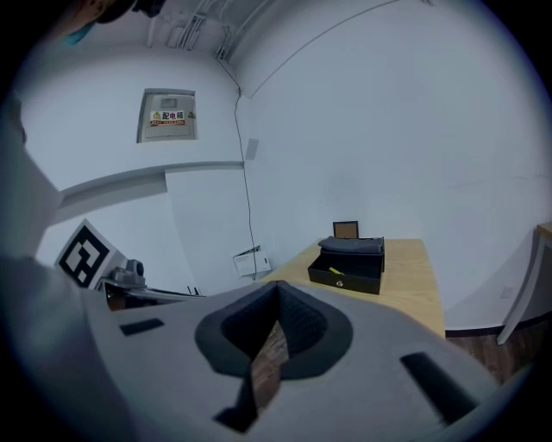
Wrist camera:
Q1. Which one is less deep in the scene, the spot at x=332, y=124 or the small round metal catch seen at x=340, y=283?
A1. the small round metal catch seen at x=340, y=283

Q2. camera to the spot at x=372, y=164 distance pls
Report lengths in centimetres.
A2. around 53.7 centimetres

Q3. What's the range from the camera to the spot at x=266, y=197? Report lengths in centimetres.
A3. around 113.3 centimetres

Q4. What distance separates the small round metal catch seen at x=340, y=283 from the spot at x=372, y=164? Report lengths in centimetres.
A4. around 57.8 centimetres

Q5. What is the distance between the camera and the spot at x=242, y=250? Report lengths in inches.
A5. around 43.7 inches

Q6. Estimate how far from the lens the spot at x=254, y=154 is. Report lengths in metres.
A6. around 1.117 metres

